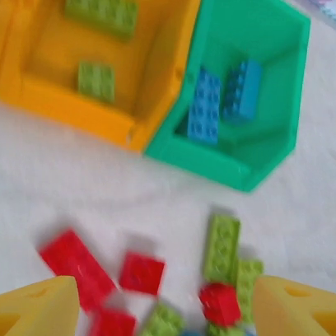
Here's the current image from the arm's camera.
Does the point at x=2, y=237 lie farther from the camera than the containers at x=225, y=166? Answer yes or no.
No.
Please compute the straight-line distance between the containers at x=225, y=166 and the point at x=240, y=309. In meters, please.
It comes to 0.14 meters.
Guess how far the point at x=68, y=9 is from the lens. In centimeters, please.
About 28 centimeters.
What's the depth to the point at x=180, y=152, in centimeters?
The camera is 28 centimeters from the point at x=180, y=152.
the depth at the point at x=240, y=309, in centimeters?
It's about 31 centimeters away.
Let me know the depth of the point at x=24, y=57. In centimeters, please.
Maybe 23 centimeters.
